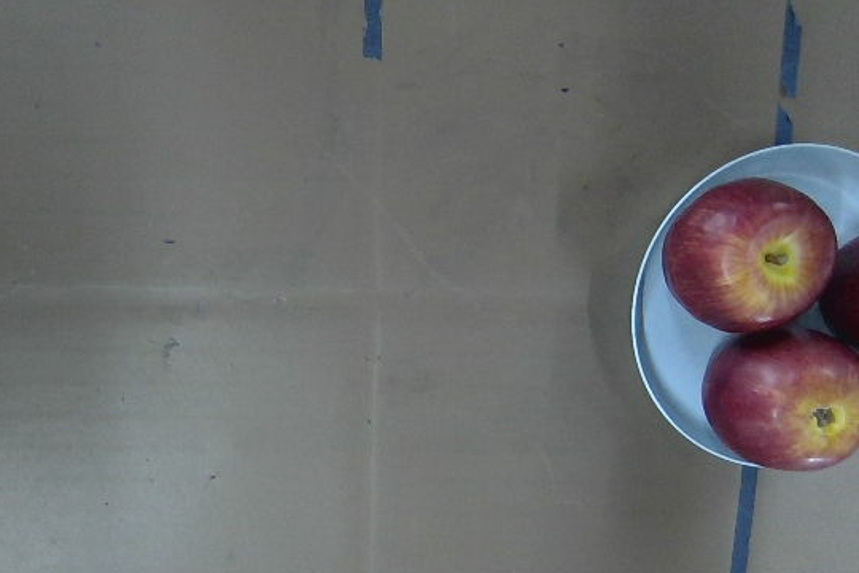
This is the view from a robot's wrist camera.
(1) Am I right that the apple at (748, 255) is wider than 0.05 m?
Solution: Yes
